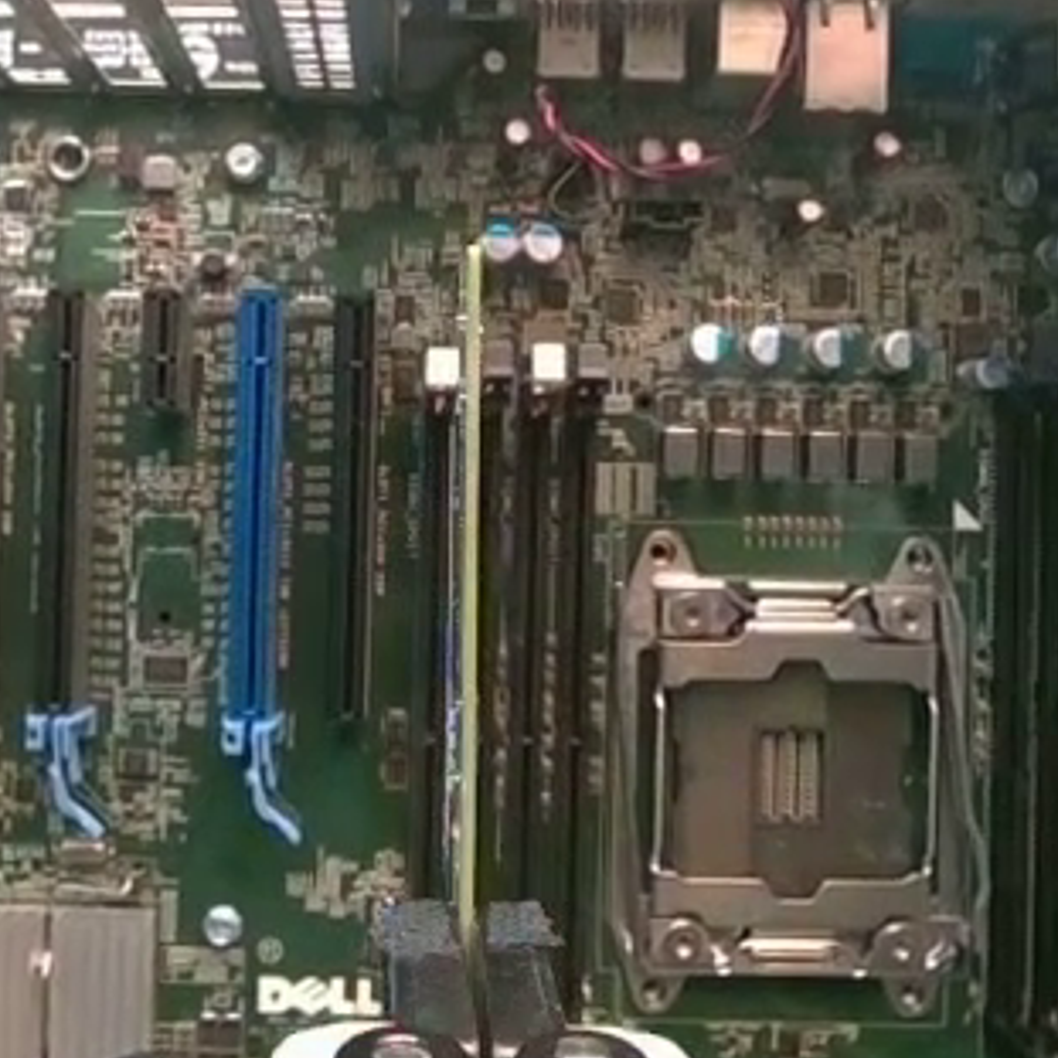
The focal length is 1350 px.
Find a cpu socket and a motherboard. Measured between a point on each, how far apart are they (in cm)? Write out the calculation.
Cpu socket: pixel (787, 848), depth ≈ 28.7 cm
Motherboard: pixel (280, 525), depth ≈ 29.1 cm
Offset across the image ≈ 12.9 cm
Depth offset = 29.1 - 28.7 = 0.4 cm
Distance = sqrt(offset across the image^2 + depth offset^2) = sqrt(12.9^2 + 0.4^2) = 12.9 cm
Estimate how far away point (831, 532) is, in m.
0.292
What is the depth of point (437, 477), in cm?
29.1
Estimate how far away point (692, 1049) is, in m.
0.288
